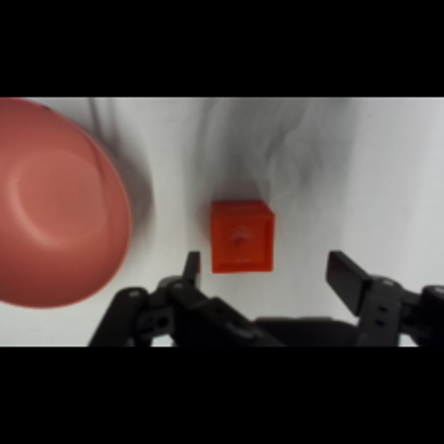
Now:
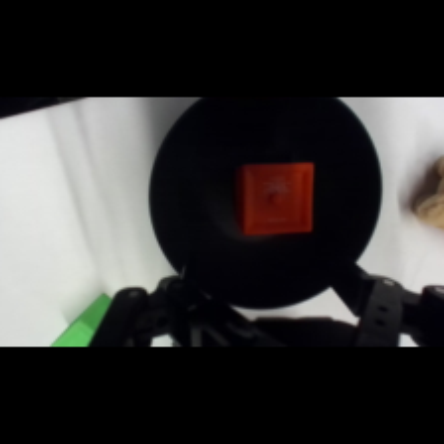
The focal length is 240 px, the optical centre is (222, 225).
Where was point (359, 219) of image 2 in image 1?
out of view
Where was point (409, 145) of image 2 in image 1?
out of view
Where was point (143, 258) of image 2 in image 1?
out of view
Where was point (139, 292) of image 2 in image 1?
on the gripper
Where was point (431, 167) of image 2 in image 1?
out of view
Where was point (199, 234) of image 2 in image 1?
out of view
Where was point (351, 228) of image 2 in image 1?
out of view
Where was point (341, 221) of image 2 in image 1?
out of view
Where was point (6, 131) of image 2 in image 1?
out of view
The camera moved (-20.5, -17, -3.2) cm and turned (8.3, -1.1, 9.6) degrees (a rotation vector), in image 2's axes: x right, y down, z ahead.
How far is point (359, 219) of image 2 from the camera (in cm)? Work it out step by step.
In image 1: out of view, so can't triangulate
Depth by eye ≈ 19.3 cm
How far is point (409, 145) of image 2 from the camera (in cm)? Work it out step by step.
In image 1: out of view, so can't triangulate
Depth by eye ≈ 23.7 cm
